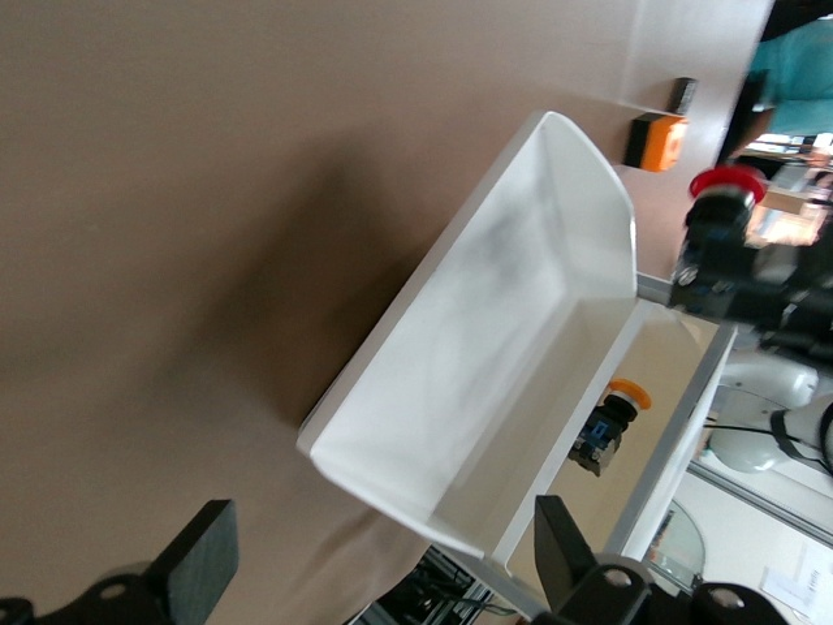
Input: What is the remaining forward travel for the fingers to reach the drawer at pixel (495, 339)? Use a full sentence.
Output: Only counting the approach direction, the drawer is forward of the fingertip plane by 23.8 cm.
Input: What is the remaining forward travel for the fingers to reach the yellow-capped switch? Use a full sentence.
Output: Only counting the approach direction, the yellow-capped switch is forward of the fingertip plane by 24.3 cm.
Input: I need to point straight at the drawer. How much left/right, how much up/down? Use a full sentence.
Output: To face the drawer head-on, the hand should translate 6.9 cm to the right and 2.5 cm up.
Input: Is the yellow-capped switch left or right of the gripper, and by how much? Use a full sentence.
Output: The side offset from the fingertips to the yellow-capped switch works out to 16.5 cm to the right.
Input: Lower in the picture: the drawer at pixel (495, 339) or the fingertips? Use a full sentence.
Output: In the picture, the fingertips appear lower than the drawer at pixel (495, 339).
